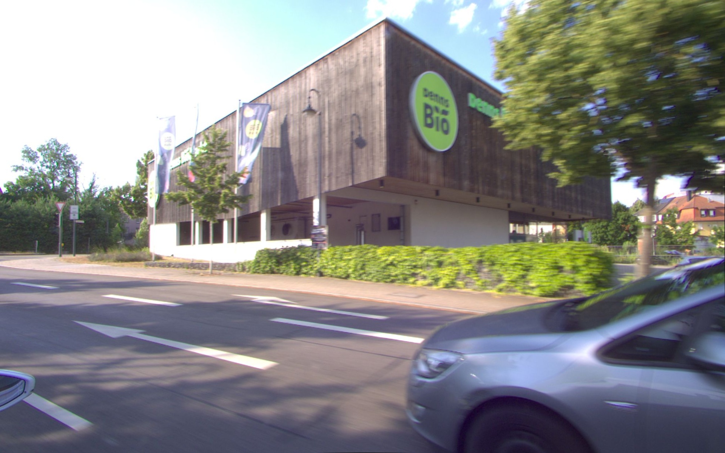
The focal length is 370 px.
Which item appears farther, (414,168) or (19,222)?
(19,222)

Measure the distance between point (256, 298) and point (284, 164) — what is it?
9.77 meters

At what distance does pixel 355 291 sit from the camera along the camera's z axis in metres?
10.3

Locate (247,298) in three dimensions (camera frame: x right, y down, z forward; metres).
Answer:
(-2.93, 1.58, 9.38)

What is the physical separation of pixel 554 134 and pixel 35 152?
85953 millimetres

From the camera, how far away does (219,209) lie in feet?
48.1

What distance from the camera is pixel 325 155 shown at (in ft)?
50.8

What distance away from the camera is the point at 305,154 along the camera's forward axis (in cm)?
1651

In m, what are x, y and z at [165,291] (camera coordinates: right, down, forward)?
(-5.65, 1.60, 10.59)

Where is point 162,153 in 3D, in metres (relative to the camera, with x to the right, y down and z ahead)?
(-10.96, -4.24, 20.32)

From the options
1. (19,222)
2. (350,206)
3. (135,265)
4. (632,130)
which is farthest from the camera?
(19,222)

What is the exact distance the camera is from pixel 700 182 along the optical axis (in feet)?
22.0

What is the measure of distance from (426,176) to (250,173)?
7.51 metres

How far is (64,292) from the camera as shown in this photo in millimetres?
10244

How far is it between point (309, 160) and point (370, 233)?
24.3 feet

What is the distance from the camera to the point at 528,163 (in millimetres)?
21634

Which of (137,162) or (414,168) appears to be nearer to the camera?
(414,168)

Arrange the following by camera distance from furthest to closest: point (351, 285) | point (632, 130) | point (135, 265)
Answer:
point (135, 265), point (351, 285), point (632, 130)

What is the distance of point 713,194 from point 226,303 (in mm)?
9848

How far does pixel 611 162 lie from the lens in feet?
29.4

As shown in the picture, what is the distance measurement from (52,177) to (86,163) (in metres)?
10.5

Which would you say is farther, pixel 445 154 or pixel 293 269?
pixel 445 154

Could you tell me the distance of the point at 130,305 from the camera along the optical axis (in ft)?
27.2
